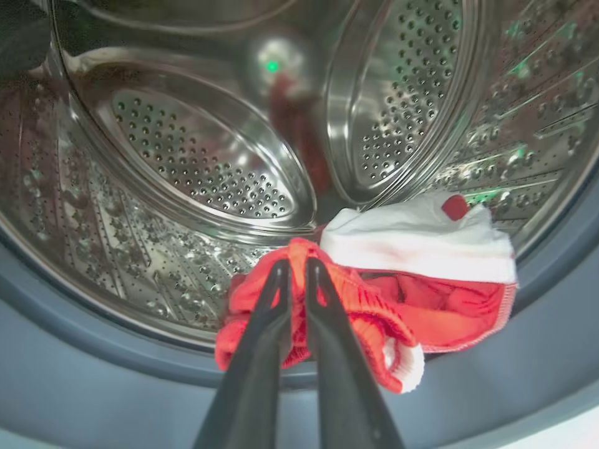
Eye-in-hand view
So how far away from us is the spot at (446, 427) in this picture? Roughly 17.0 cm from the viewpoint.
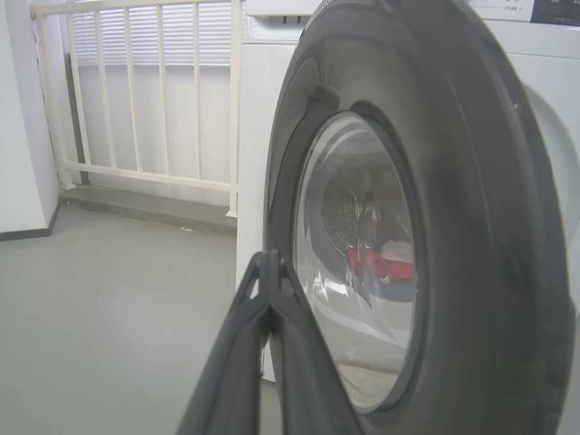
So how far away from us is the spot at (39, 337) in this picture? Roughly 71.3 cm from the viewpoint.
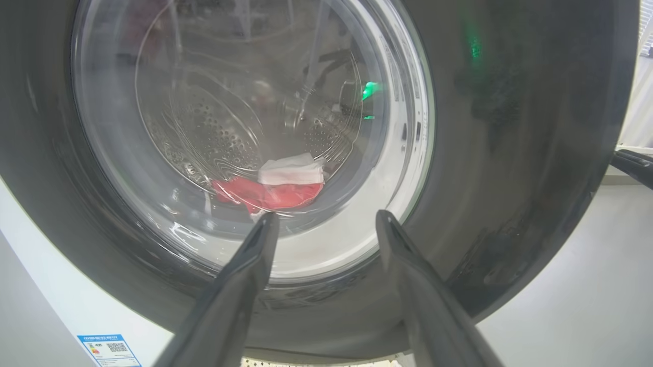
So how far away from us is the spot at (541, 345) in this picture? Roughly 52.5 cm from the viewpoint.
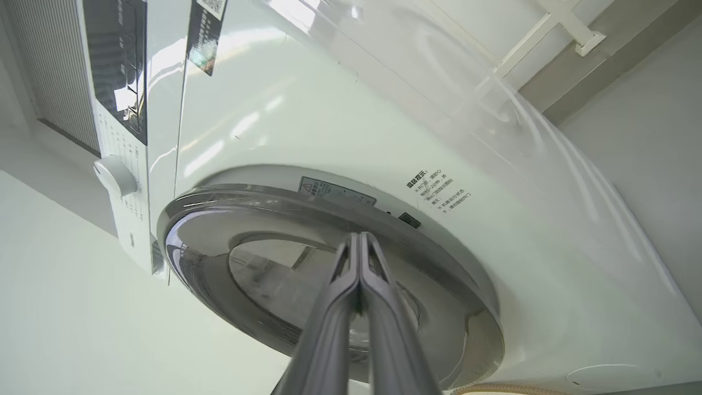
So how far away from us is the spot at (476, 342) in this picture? Roughly 23.9 cm from the viewpoint.
